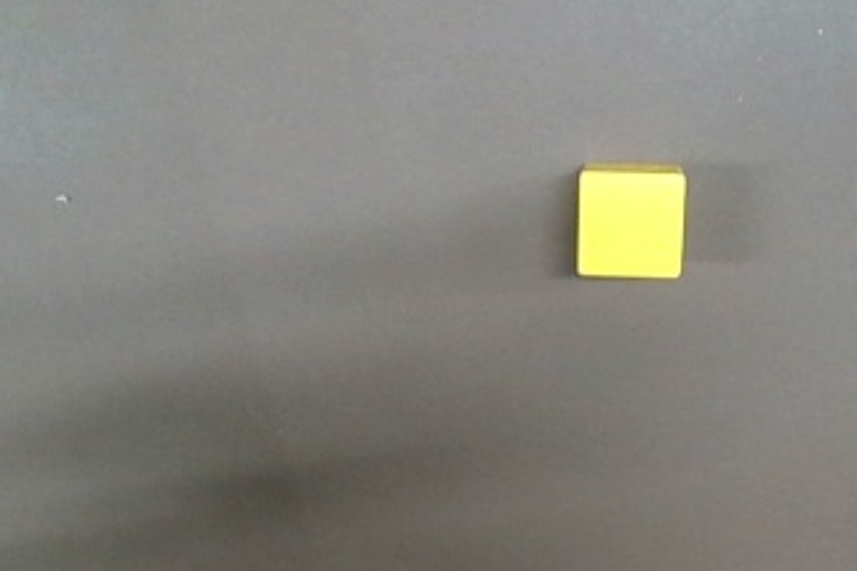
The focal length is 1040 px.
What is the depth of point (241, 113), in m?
0.524
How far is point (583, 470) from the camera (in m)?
0.578
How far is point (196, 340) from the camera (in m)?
0.565
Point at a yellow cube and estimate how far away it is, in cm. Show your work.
Location: (628, 204)
Edges: (629, 275), (634, 165)
Apparent span = √((634 - 629)² + (275 - 165)²) = 110 px
True span ≈ 5.1 cm
Distance from the camera = focal length × true span / apparent span = 1040 × 5.1 / 110 = 48.2 cm
